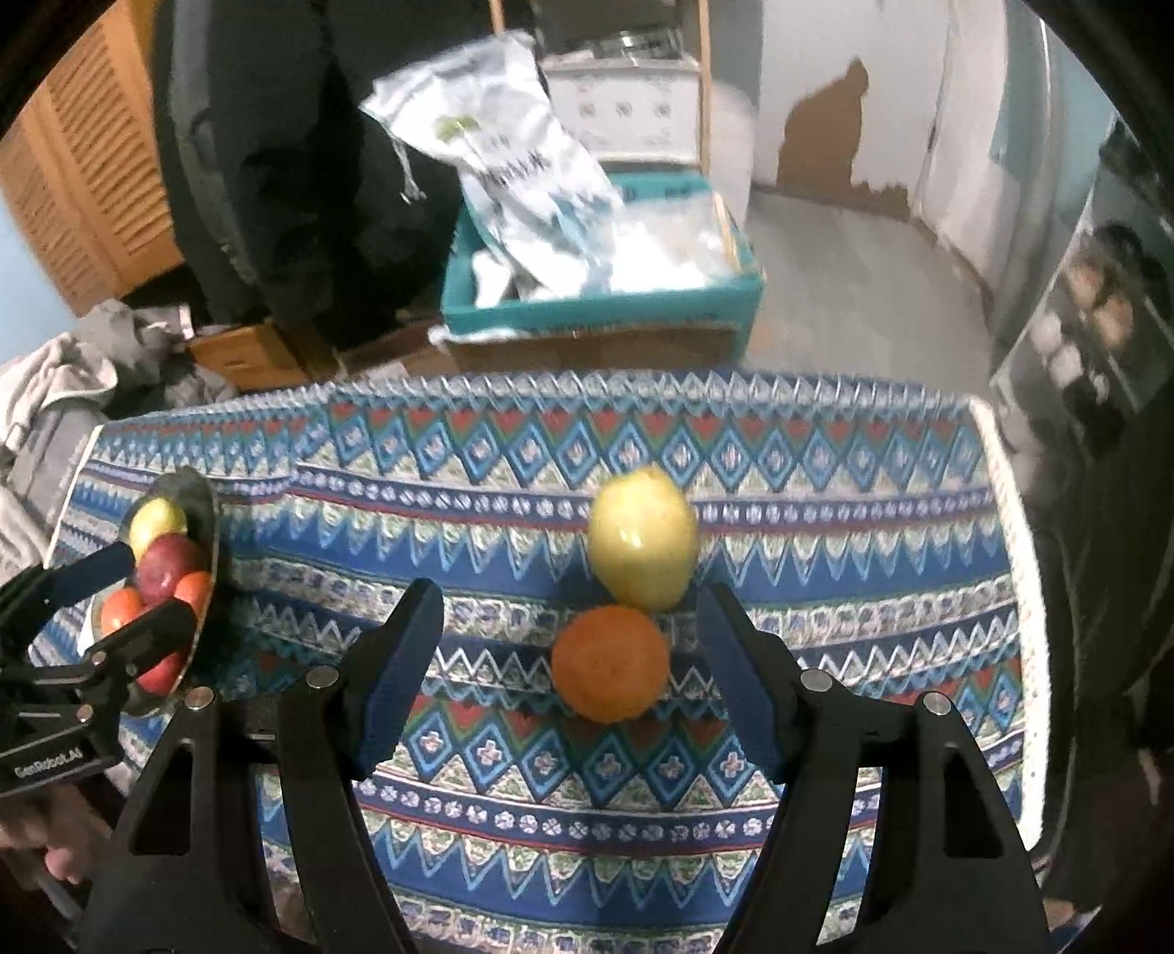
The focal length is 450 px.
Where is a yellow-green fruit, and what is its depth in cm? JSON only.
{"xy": [642, 525], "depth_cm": 23.3}
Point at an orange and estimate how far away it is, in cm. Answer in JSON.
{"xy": [609, 660], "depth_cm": 21.0}
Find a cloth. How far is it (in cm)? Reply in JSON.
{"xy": [866, 528], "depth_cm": 27.3}
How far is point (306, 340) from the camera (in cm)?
81.1
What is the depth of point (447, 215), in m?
0.516
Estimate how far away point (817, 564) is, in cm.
26.9
